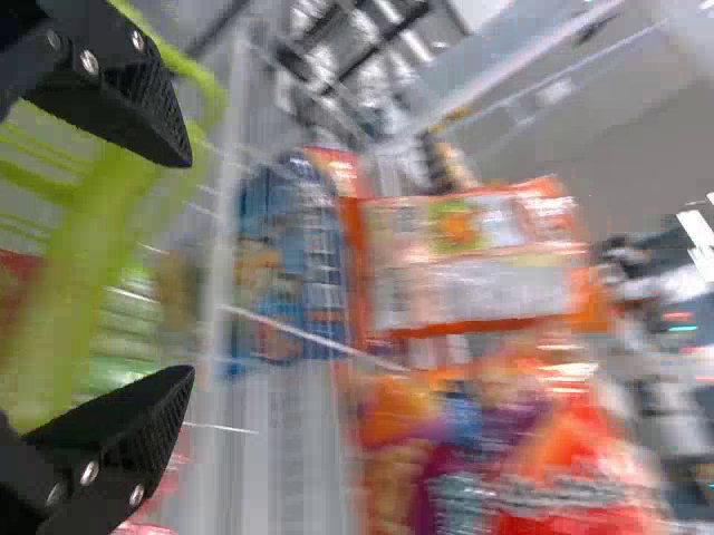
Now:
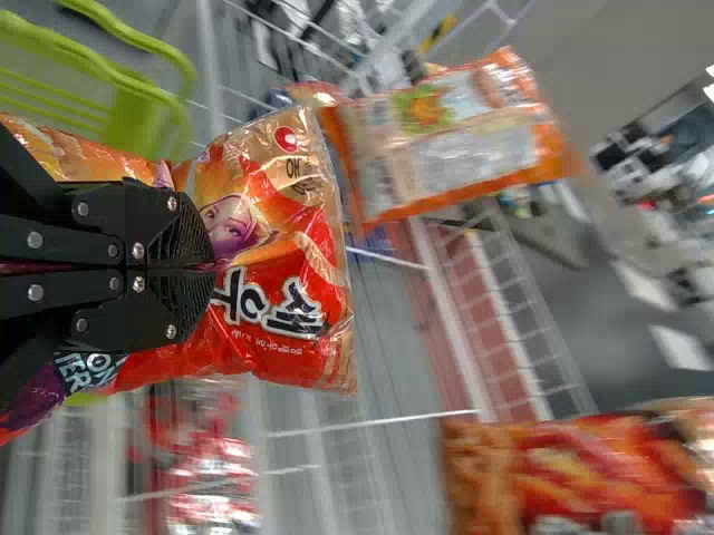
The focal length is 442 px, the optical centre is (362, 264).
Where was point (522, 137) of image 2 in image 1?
[555, 278]
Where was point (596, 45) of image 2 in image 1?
[599, 161]
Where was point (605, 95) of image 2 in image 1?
[600, 207]
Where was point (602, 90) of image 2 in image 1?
[598, 203]
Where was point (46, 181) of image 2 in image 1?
on the gripper
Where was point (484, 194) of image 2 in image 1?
[503, 330]
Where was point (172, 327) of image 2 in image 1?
on the gripper
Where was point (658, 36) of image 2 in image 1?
[656, 165]
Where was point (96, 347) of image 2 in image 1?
on the gripper
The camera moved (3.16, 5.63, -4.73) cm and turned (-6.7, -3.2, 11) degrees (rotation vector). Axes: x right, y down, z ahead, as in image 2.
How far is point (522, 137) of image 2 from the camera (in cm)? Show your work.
Same point in image 1: (555, 278)
Lens distortion: small
With the camera's turn undone = (555, 278) rotated by (6.7, 3.2, -11) degrees = (581, 185)
Parallax in x = 581 - 522 = 59 px
Pixels from centre = 581 - 362 = 219 px
Depth = (focal length * move right - pixels from centre * move ahead) / parallax = (442 * 3.16 - 219 * (-4.73)) / 59 = (1396.72 - (-1035.87)) / 59 = 2432.59 / 59 = 41.2 cm
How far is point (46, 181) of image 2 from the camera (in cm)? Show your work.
Same point in image 1: it moves with the camera, so can't triangulate
Depth ≈ 10.4 cm
